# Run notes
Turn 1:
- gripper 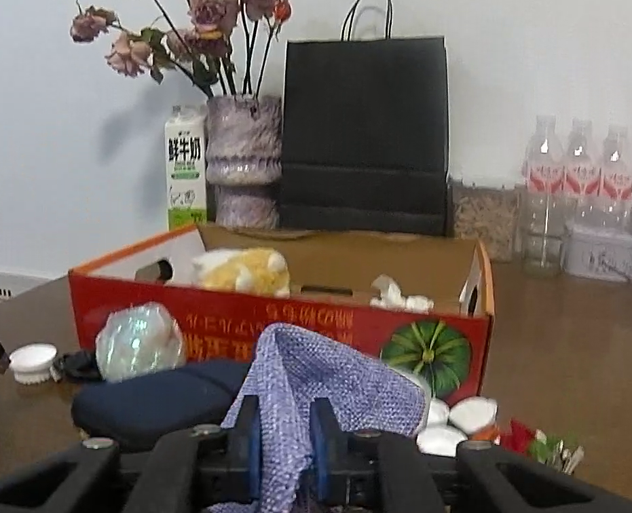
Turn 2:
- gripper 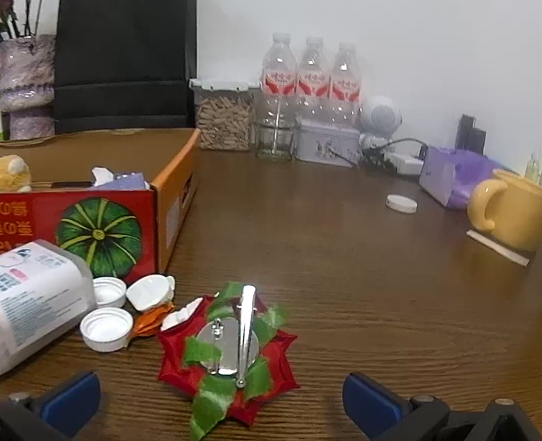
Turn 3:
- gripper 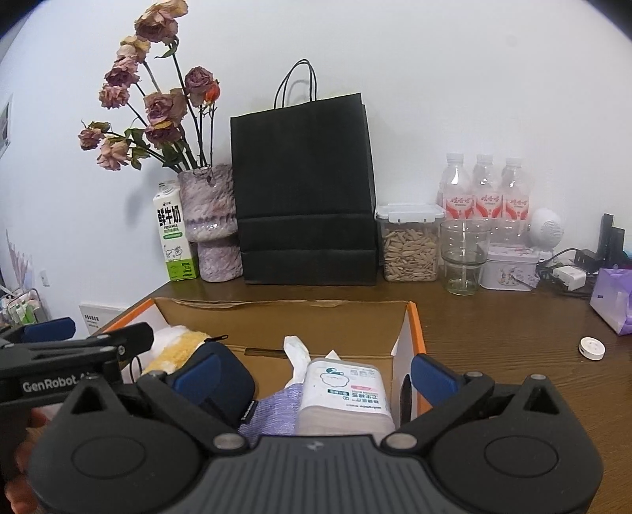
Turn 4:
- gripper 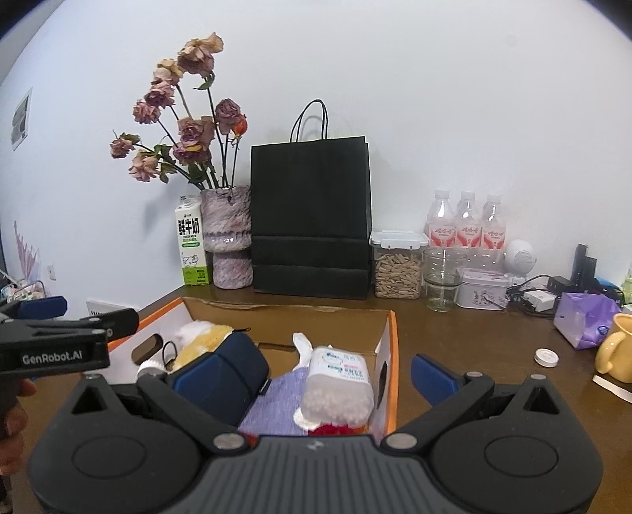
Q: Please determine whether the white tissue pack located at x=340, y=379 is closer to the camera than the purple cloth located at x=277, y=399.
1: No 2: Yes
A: 2
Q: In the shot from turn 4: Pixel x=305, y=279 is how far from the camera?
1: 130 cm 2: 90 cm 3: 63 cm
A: 3
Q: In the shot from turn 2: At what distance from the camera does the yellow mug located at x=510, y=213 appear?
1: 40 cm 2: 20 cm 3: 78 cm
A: 1
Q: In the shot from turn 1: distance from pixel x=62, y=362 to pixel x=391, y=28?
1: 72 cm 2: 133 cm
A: 1
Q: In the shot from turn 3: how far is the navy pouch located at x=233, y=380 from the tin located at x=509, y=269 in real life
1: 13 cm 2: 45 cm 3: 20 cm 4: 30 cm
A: 2
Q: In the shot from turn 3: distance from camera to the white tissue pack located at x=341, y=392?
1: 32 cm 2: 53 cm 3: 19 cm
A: 3
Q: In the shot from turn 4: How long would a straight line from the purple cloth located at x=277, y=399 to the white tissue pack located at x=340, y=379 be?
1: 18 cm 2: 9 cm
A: 2
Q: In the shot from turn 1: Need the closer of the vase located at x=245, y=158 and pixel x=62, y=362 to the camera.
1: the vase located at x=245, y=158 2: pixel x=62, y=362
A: 2
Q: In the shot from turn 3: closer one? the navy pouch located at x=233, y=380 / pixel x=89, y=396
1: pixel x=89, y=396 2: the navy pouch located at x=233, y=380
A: 1
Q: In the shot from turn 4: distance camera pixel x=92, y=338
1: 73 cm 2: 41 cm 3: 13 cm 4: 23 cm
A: 3
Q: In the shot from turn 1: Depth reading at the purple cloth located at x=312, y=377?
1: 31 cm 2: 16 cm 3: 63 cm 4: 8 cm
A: 2
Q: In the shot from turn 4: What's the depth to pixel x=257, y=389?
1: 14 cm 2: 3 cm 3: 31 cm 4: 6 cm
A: 3
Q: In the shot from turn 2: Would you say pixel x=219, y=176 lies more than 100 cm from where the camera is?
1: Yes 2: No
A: 2
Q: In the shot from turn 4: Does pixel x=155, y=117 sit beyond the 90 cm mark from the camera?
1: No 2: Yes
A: 1
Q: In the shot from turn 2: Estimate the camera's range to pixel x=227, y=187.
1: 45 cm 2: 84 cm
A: 1
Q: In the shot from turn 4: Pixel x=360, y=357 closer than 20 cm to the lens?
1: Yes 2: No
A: 2
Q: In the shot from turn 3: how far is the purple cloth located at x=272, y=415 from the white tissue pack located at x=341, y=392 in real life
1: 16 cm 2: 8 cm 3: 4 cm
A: 2
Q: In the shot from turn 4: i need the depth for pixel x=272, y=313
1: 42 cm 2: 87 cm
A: 1
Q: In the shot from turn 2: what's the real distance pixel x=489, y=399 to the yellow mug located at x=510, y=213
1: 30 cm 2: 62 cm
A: 1
